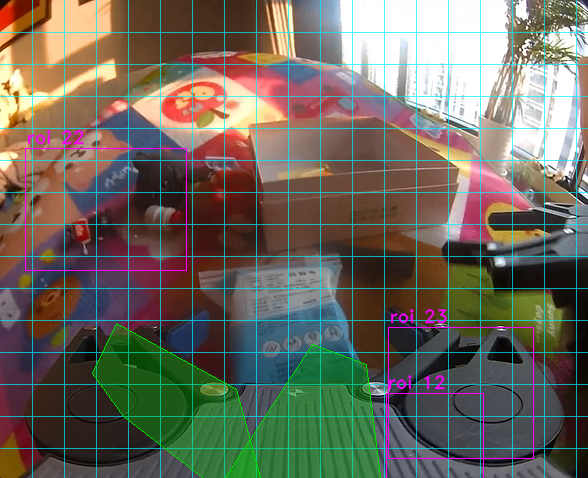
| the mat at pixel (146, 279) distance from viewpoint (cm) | 22.5 |
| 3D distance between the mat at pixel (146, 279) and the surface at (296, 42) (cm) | 115.6 |
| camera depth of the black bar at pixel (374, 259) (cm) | 22.8 |
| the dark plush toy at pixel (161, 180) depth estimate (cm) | 27.3 |
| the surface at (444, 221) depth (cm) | 27.4 |
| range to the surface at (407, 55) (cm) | 220.8 |
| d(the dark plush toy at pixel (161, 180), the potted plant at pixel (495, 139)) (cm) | 192.7 |
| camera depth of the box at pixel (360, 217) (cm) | 23.8 |
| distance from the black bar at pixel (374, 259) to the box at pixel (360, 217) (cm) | 3.9 |
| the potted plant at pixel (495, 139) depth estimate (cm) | 136.5 |
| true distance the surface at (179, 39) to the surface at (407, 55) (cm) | 232.4 |
